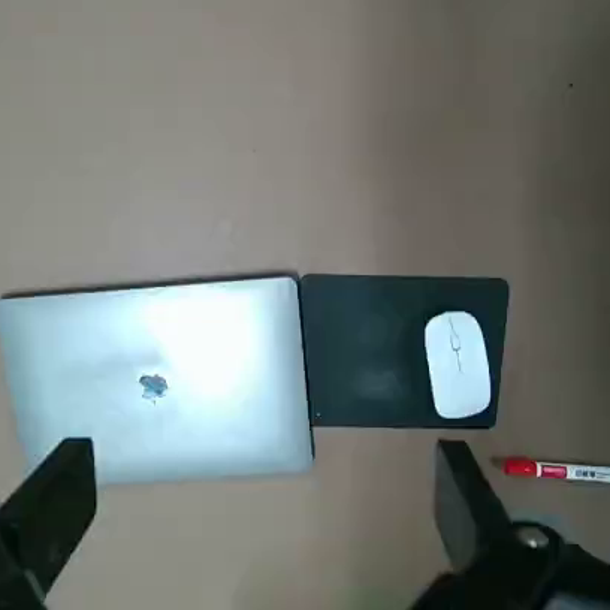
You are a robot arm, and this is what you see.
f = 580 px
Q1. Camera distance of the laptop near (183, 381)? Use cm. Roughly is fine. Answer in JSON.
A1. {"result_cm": 59}

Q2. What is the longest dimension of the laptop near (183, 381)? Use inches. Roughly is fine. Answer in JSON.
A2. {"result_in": 12}

